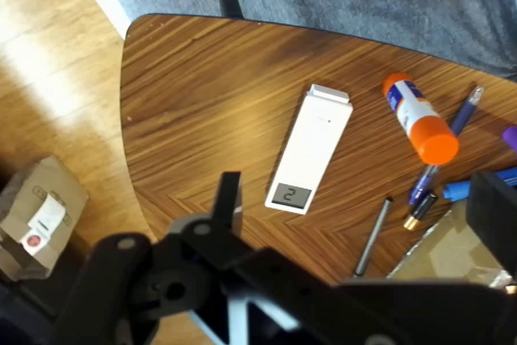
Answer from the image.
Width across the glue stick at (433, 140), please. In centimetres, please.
2.4 cm.
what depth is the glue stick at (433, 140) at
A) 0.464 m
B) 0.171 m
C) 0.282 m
C
